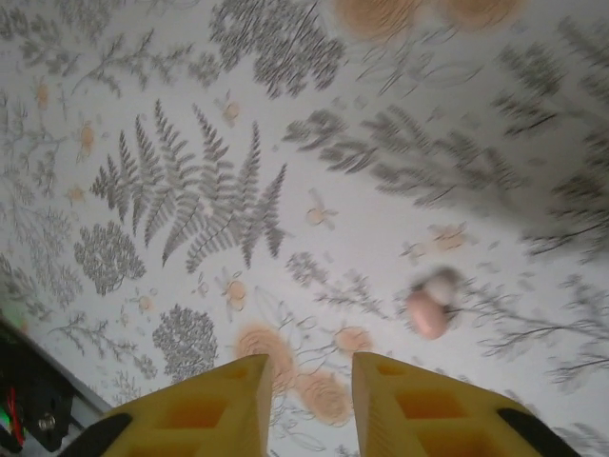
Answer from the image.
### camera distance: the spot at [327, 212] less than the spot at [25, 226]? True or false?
true

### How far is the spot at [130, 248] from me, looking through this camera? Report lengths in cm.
Maybe 25.1 cm.

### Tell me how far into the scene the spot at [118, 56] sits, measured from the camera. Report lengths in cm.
Estimated at 23.2 cm.

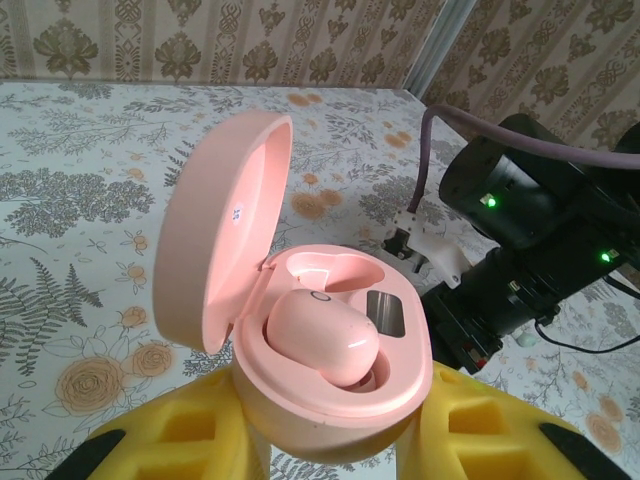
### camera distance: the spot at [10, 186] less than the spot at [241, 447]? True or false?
false

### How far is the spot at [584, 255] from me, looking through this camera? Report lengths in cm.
Maybe 24.7 cm.

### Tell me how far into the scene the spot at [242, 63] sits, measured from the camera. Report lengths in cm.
Estimated at 64.1 cm.

